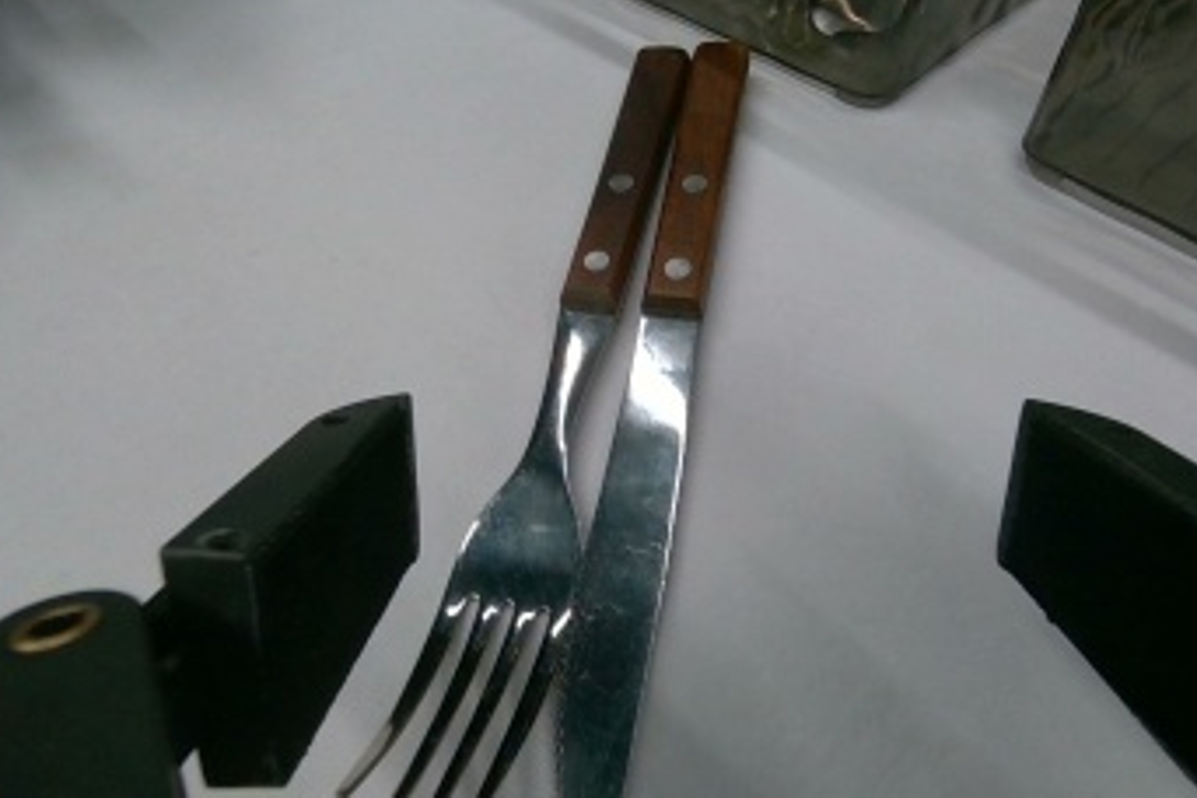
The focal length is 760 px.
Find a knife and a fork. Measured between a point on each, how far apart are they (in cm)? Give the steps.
Knife: pixel (624, 558), depth ≈ 13.6 cm
Fork: pixel (505, 596), depth ≈ 13.3 cm
Difference in the image plane ≈ 2.2 cm
Depth difference = 13.6 - 13.3 = 0.3 cm
Straight-line distance = sqrt(difference in the image plane^2 + depth difference^2) = sqrt(2.2^2 + 0.3^2) = 2.2 cm
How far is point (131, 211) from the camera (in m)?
0.208
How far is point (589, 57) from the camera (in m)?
0.235
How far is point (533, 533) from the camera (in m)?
0.139
